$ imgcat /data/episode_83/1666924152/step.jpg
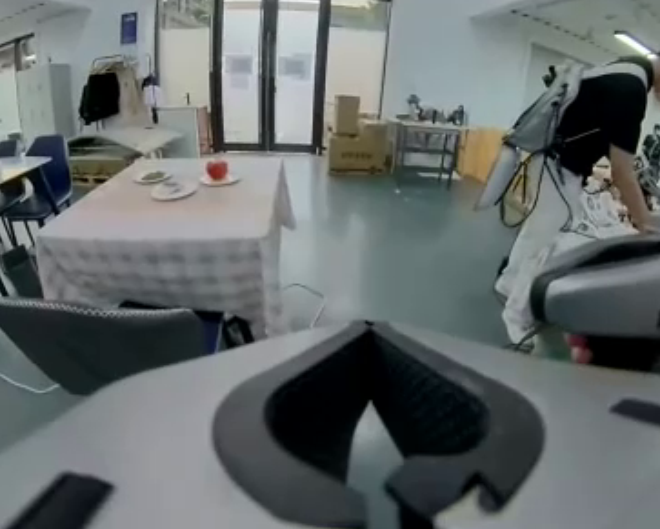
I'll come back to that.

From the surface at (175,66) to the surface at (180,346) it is 4.39 meters.
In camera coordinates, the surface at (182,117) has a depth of 3.17 meters.
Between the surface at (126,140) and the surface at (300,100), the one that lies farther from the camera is the surface at (300,100).
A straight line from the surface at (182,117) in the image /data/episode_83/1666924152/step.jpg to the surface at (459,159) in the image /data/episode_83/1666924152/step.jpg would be 3.82 meters long.
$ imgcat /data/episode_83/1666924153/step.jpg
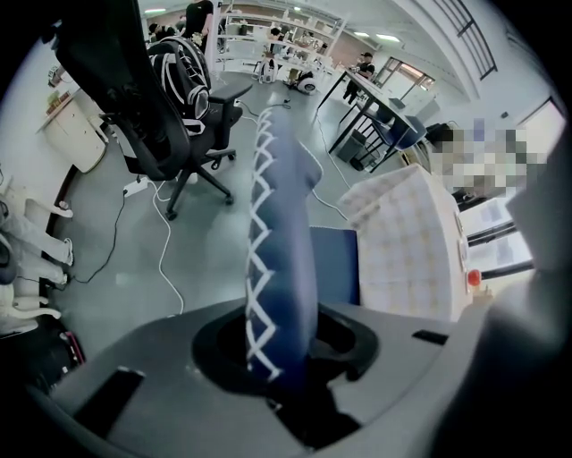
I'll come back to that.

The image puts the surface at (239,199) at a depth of 0.89 meters.
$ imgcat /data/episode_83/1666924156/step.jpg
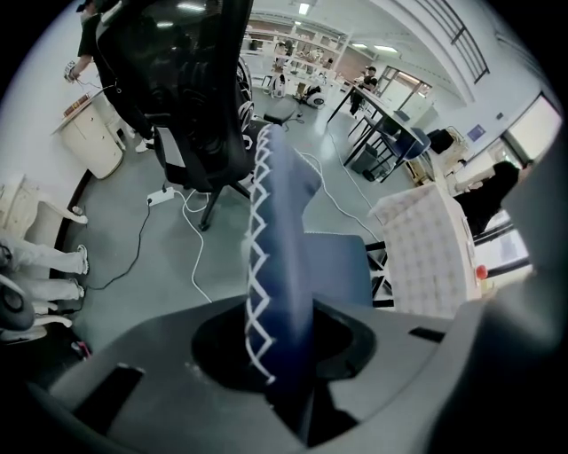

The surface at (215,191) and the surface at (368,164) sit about 1.54 meters from each other.
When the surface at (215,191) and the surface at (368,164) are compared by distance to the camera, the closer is the surface at (215,191).
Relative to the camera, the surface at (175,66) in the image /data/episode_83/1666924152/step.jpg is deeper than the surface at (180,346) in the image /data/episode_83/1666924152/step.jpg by 2.56 meters.
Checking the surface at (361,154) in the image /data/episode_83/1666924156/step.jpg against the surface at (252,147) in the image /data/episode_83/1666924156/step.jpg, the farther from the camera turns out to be the surface at (361,154) in the image /data/episode_83/1666924156/step.jpg.
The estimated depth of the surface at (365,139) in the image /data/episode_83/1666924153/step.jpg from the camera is 1.14 meters.
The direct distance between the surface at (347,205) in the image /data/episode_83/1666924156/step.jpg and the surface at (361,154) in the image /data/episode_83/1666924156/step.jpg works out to 0.63 meters.
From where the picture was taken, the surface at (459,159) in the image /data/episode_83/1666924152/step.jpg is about 3.19 meters away.
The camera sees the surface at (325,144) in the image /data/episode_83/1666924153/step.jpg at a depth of 1.35 meters.
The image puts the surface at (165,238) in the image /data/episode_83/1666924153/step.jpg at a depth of 0.68 meters.
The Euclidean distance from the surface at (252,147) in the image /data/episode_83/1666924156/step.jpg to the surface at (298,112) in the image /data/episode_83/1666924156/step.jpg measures 1.95 meters.
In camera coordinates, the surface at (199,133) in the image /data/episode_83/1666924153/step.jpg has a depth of 0.44 meters.
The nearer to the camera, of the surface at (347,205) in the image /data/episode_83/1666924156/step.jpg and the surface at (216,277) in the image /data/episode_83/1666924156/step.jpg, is the surface at (216,277) in the image /data/episode_83/1666924156/step.jpg.
